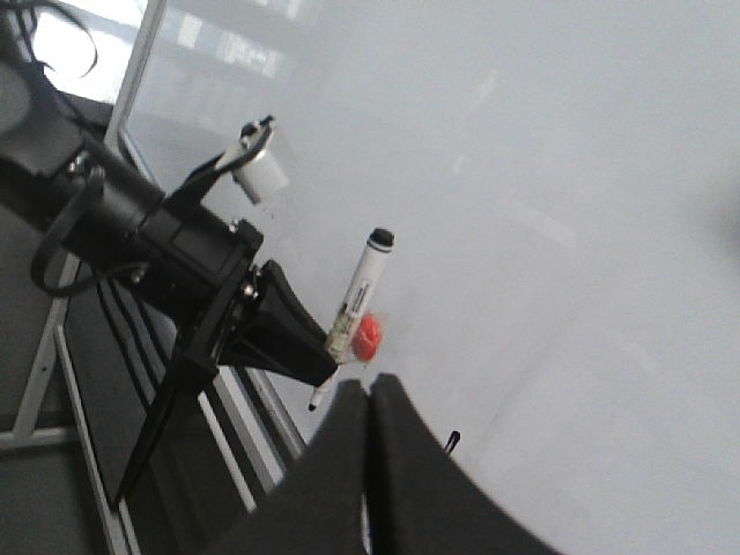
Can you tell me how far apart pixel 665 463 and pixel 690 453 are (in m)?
0.014

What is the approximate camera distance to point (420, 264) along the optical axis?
41.8 cm

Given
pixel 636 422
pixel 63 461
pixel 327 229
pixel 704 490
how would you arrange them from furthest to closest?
pixel 63 461 → pixel 327 229 → pixel 636 422 → pixel 704 490

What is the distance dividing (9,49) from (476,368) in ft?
1.036

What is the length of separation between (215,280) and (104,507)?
26.94 inches

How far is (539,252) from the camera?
1.141 ft

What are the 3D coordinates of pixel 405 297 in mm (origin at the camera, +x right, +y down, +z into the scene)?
(23, 24, 427)

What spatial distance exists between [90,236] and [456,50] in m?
0.272

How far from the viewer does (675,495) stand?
285mm

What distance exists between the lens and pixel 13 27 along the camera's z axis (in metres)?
0.285

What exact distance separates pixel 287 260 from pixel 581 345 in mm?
303

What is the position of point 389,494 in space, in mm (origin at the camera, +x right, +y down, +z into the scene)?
(2, 30, 74)

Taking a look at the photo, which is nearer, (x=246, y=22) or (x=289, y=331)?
(x=289, y=331)

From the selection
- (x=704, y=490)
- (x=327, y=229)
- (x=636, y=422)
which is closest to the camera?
(x=704, y=490)

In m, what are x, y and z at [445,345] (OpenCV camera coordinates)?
(0.050, 0.056, 0.397)

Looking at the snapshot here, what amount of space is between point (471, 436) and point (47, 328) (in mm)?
1000

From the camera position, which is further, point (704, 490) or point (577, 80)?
point (577, 80)

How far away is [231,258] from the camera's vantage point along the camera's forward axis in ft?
1.027

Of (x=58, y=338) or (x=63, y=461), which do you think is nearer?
(x=58, y=338)

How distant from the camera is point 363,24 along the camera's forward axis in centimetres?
48.7

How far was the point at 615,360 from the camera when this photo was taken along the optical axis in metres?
0.311

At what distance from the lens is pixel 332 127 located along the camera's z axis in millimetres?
507

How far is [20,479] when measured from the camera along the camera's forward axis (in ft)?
3.913
